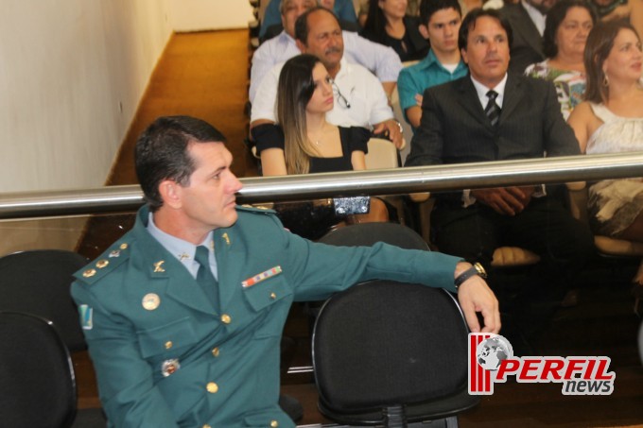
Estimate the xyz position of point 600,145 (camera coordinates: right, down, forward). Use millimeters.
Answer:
(1191, -294, 4023)

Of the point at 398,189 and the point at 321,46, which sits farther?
the point at 321,46

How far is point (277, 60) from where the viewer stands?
4633 mm

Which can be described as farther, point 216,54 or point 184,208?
point 216,54

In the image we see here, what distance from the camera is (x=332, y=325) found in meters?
2.26

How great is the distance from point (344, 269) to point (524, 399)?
2.86 feet

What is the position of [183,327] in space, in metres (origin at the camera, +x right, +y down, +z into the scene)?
(-0.32, 0.26, 2.17)

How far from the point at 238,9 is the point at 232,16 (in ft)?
0.35

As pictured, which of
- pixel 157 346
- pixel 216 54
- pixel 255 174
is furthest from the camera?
pixel 216 54

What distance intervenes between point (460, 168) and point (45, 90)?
7.75 feet

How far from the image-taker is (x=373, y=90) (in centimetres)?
438

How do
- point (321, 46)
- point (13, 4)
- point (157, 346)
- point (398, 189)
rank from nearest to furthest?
point (157, 346) < point (398, 189) < point (13, 4) < point (321, 46)

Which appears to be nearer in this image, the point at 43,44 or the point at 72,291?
the point at 72,291

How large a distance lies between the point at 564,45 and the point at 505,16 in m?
0.37

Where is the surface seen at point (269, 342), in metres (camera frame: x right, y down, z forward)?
(-0.12, 0.31, 2.29)

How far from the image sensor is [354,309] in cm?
226

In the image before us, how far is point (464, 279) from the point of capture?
2275 mm

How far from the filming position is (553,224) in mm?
2908

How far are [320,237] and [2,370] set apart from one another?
982 millimetres

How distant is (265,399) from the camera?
2252 mm

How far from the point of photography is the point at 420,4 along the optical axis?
4.97 metres

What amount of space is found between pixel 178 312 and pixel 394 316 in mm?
517

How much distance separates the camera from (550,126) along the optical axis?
3.88 meters
